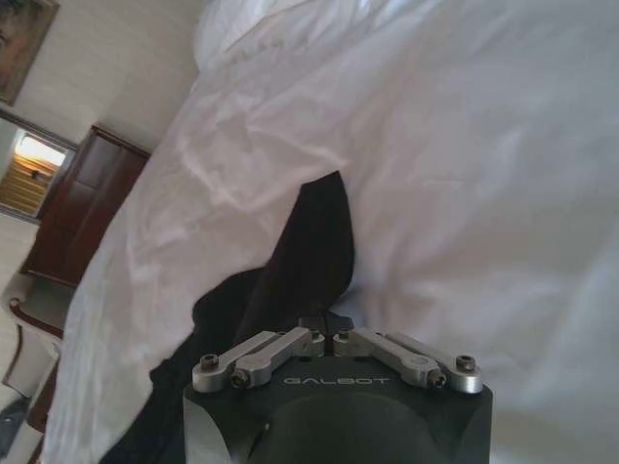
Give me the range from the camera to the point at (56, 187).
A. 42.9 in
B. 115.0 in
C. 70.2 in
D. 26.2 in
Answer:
B. 115.0 in
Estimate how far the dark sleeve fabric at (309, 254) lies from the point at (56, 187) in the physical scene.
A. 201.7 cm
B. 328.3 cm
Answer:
B. 328.3 cm
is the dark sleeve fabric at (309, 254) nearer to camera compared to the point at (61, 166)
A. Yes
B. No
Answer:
A. Yes
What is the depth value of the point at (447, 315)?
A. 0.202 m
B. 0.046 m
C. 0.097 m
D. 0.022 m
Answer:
A. 0.202 m
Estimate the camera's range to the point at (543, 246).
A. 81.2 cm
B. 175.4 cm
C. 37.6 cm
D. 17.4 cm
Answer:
D. 17.4 cm
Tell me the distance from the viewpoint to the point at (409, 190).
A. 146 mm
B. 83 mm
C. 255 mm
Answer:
C. 255 mm
